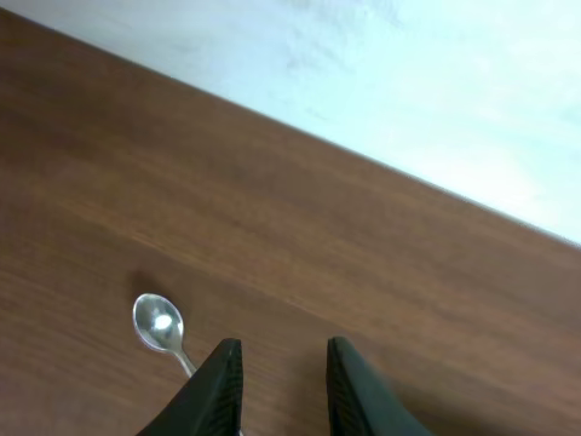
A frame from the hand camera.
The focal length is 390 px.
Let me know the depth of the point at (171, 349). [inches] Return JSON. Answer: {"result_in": 10.3}
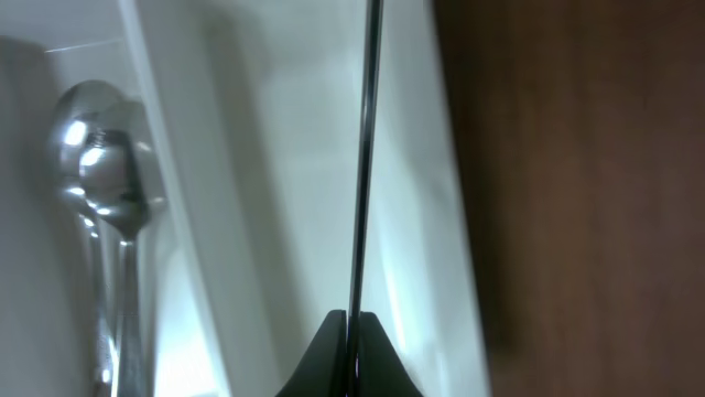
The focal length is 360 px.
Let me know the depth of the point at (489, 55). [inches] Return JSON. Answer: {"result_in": 8.1}
